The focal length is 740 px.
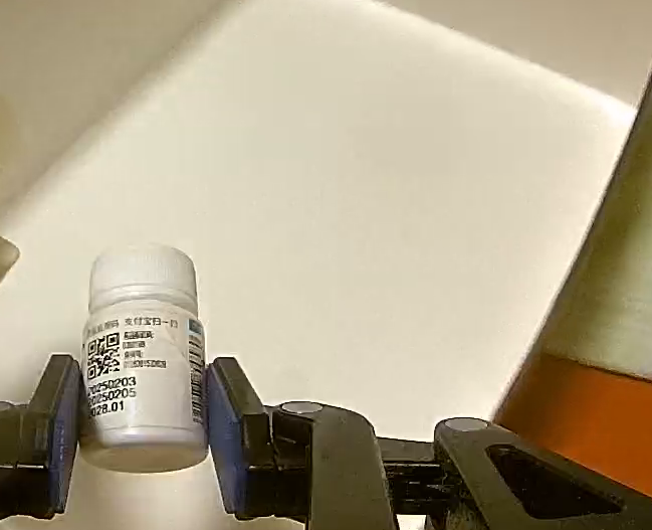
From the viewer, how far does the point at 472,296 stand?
1.035 ft

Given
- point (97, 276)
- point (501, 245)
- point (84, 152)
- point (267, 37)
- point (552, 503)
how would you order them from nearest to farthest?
point (552, 503), point (97, 276), point (501, 245), point (84, 152), point (267, 37)

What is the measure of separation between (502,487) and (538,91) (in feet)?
1.09

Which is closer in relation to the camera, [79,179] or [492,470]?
[492,470]

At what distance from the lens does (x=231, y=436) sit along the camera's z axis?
0.11m

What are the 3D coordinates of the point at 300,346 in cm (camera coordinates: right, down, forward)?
(-1.0, 3.3, 30.5)

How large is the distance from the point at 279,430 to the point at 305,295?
0.21 metres

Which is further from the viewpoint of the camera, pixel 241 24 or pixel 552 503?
pixel 241 24

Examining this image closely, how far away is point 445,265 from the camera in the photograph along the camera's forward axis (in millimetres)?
324

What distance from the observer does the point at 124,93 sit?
1.255ft

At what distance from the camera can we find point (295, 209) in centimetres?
34.2

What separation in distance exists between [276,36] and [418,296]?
0.583ft

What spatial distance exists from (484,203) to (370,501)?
27.6 centimetres

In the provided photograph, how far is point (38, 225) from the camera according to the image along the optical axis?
0.34 m

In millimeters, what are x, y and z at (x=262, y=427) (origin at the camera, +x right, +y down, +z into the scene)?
(-8, 23, 105)

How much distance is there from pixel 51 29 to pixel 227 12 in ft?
0.43

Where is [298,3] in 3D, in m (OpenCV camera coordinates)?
(-0.012, -0.151, 0.421)

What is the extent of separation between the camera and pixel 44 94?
0.33 meters

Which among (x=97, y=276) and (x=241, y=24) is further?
(x=241, y=24)

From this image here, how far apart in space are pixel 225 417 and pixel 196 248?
22.2cm

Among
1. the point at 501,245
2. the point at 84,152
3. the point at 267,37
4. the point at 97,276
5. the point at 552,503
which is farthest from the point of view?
the point at 267,37

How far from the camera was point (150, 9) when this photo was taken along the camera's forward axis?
36.9 cm

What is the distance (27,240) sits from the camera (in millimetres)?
333
